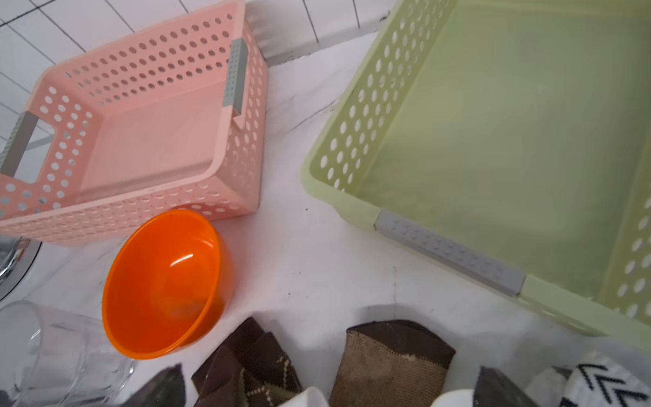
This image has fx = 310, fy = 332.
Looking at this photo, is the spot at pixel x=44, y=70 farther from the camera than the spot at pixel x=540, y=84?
Yes.
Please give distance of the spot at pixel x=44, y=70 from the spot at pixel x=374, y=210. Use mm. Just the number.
509
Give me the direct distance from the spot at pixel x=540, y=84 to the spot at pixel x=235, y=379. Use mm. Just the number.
326
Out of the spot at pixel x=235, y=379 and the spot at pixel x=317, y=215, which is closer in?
spot at pixel x=235, y=379
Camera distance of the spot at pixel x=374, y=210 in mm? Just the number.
186
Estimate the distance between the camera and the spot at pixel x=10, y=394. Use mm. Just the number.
253
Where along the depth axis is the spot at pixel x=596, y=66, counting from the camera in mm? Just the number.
259
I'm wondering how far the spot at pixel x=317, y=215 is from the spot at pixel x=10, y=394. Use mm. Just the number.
283
